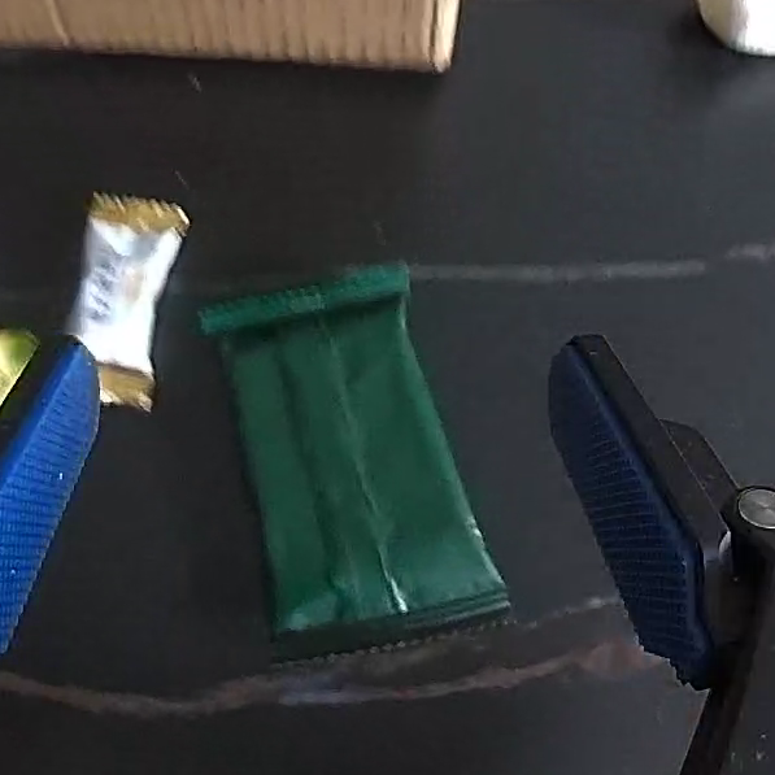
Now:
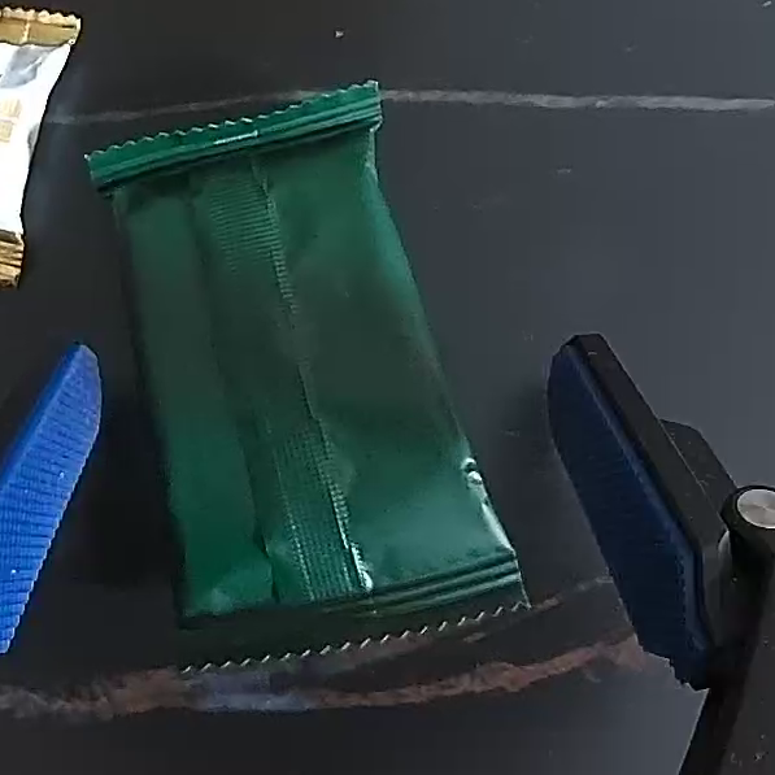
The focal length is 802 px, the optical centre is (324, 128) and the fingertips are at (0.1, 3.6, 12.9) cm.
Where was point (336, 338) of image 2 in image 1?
[380, 439]
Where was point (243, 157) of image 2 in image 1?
[313, 317]
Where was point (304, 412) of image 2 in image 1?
[358, 488]
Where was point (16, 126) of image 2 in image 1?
[142, 291]
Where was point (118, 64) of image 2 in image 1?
[217, 248]
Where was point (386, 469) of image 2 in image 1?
[415, 527]
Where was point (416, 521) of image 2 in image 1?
[436, 563]
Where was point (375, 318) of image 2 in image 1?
[407, 427]
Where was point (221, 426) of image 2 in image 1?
[301, 498]
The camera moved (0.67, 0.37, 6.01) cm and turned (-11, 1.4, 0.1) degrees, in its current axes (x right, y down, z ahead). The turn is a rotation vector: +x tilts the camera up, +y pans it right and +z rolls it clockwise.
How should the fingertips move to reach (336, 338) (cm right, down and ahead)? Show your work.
Match in image 1: (380, 439)
Lens distortion: too large to triangulate
Depth ≈ 12.3 cm
Right of the camera = (x - centre x) · depth / focal length = (336 - 324) · 12.3 / 802 = 0.2 cm
Down from the camera = (y - centre y) · depth / focal length = (338 - 128) · 12.3 / 802 = 3.2 cm
From the fingertips = (right, down, depth) - fingertips = (0.2, 3.2, 12.3) - (0.1, 3.6, 12.9) = (0.1, -0.4, -0.6) cm
Between the fingers? yes
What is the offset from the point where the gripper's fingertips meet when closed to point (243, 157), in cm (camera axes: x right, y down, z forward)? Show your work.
Match in image 1: (313, 317)
Lens distortion: small
With the camera's turn undone = (313, 317) rotated by (11, -1.4, -0.1) degrees = (294, 160)
Shift in x = 294 - 243 = 51 px
Pixels from centre = 294 - 324 = -30 px
Depth = (focal length · move right - pixels from centre · move ahead) / shift = (802 · 0.67 - (-30) · 6.01) / 51 = (537.34 - (-180.3)) / 51 = 717.64 / 51 = 14.1 cm
Right of the camera = (x - centre x) · depth / focal length = (243 - 324) · 14.1 / 802 = -1.4 cm
Down from the camera = (y - centre y) · depth / focal length = (157 - 128) · 14.1 / 802 = 0.5 cm
From the fingertips = (right, down, depth) - fingertips = (-1.4, 0.5, 14.1) - (0.1, 3.6, 12.9) = (-1.5, -3.1, 1.2) cm
Between the fingers? no
